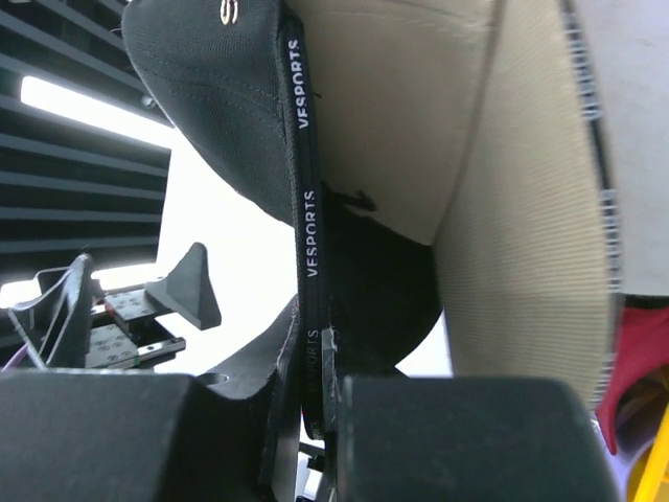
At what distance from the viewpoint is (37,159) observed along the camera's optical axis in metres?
1.784

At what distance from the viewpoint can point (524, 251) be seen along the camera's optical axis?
10.7 centimetres

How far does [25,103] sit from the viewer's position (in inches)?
66.28

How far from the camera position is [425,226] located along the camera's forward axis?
152 millimetres

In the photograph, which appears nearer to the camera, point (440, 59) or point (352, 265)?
point (440, 59)

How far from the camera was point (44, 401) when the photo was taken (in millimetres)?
33

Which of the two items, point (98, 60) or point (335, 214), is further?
point (98, 60)

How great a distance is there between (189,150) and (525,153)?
89.8 centimetres

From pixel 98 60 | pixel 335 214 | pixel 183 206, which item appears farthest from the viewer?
pixel 98 60

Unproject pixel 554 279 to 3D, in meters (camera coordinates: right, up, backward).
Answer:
(0.055, -0.006, -0.101)

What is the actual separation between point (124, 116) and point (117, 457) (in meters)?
2.513

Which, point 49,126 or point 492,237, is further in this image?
point 49,126

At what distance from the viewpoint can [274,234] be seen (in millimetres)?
840

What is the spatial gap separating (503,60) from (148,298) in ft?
1.223

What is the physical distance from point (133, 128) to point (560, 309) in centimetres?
252.2

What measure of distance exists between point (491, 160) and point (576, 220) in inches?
1.08

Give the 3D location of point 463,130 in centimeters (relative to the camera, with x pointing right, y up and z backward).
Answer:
(3.6, 3.5, -11.4)

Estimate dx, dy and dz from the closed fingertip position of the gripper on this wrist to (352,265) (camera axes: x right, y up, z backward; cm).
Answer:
(1.3, 1.3, -1.2)

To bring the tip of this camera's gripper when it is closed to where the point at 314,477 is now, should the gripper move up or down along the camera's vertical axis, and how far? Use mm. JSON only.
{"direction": "down", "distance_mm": 287}

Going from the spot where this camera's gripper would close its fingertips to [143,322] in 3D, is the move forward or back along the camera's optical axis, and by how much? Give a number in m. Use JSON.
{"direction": "forward", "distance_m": 0.210}

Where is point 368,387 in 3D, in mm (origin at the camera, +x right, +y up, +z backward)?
(3, -12, -37)

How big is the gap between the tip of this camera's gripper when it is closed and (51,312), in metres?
0.249

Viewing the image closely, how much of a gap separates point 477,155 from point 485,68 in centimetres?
2.3

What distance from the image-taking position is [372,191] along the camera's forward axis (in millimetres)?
147

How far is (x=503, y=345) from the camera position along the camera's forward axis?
123mm

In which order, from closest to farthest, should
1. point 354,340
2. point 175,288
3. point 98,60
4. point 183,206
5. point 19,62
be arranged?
point 354,340 < point 175,288 < point 183,206 < point 19,62 < point 98,60

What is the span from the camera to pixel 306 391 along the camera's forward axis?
104mm
